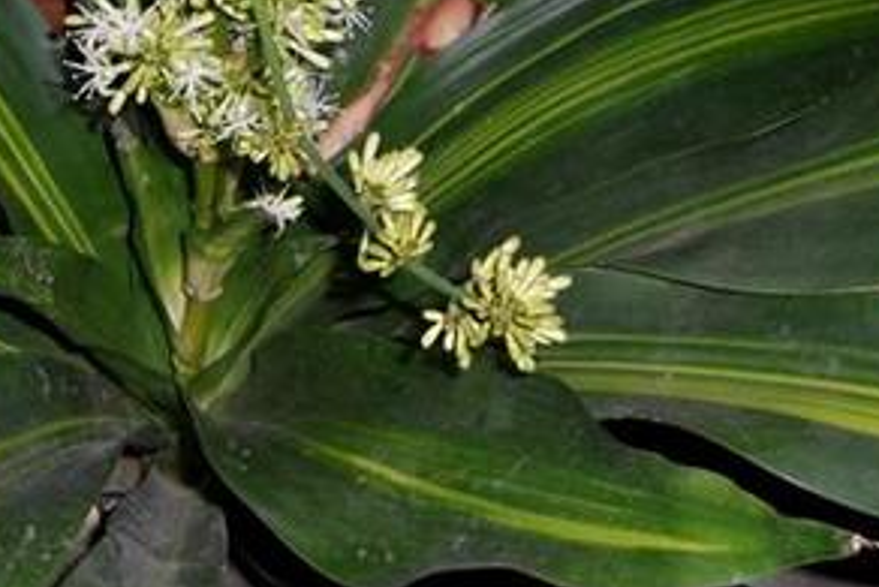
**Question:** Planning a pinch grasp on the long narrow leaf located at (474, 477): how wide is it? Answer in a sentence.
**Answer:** The width across the long narrow leaf located at (474, 477) works out to 3.1 in.

